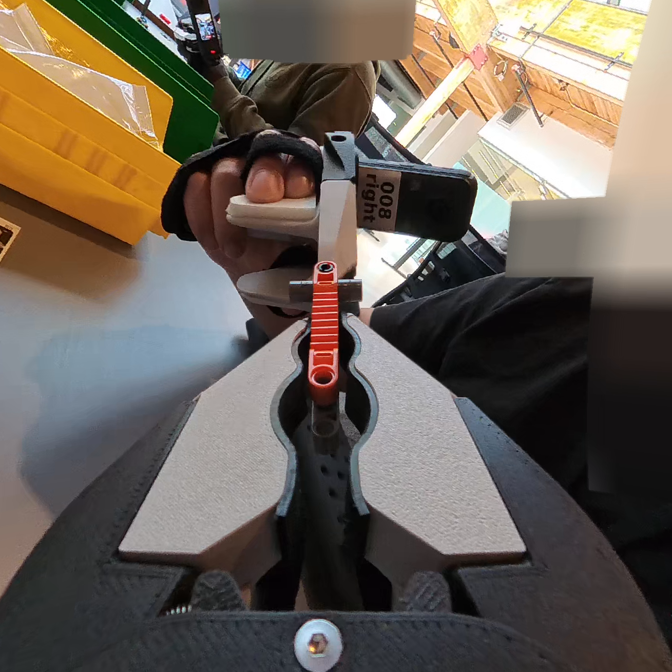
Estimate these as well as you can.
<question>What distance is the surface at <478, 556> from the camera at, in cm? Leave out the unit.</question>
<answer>6.2</answer>
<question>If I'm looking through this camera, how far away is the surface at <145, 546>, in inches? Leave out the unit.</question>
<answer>2.5</answer>
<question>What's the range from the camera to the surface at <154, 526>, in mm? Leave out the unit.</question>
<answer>66</answer>
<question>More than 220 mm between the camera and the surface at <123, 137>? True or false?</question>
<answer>true</answer>
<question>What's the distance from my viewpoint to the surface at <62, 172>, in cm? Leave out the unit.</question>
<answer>35.5</answer>
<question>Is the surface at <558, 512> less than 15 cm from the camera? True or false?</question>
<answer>true</answer>
